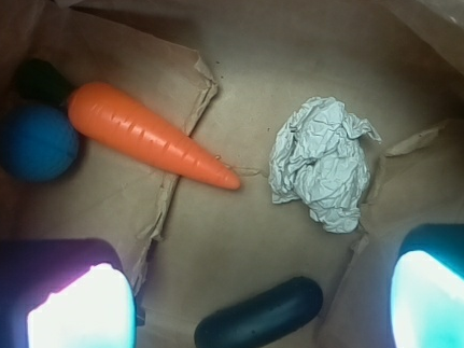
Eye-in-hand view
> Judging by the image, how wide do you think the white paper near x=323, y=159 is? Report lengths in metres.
about 0.05 metres
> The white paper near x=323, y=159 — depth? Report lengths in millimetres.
about 161 millimetres
